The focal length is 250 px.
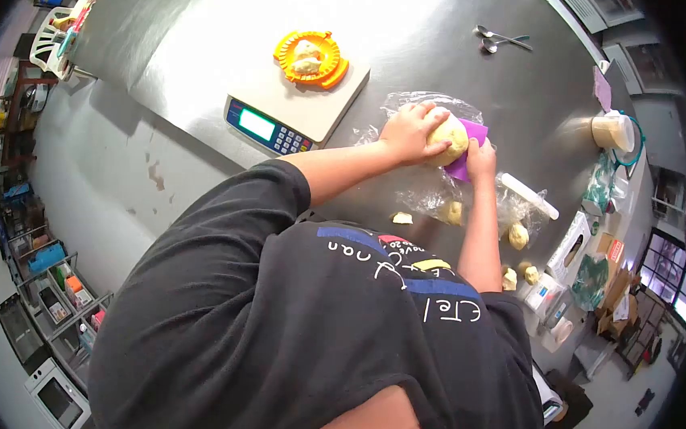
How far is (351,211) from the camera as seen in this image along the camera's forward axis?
18.56 inches

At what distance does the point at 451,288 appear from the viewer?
0.694 ft

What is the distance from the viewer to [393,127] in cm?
39.1

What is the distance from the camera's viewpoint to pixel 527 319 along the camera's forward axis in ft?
2.16

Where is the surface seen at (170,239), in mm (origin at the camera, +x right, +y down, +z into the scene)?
(-119, 16, 139)

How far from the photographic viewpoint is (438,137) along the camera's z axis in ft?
1.28

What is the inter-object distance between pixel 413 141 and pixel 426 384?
0.34m

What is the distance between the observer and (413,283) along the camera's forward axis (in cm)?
22.5

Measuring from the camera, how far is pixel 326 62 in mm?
357

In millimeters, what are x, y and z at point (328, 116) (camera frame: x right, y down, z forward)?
(-23, -164, 391)

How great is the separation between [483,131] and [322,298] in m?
0.43

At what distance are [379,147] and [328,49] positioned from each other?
194 millimetres

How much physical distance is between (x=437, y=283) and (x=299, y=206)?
7.08 inches

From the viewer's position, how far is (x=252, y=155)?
0.47 meters

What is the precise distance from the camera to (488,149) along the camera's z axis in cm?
38.4

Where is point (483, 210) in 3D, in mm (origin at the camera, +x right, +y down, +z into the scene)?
(233, -9, 362)
